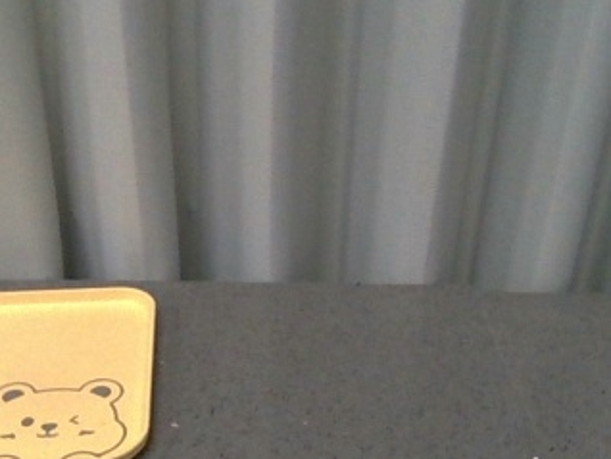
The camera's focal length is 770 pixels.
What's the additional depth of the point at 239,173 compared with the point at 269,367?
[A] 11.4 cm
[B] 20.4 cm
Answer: [A] 11.4 cm
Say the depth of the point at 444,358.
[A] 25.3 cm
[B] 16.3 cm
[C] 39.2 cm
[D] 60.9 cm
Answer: [D] 60.9 cm
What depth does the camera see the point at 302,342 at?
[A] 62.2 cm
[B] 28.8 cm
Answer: [A] 62.2 cm
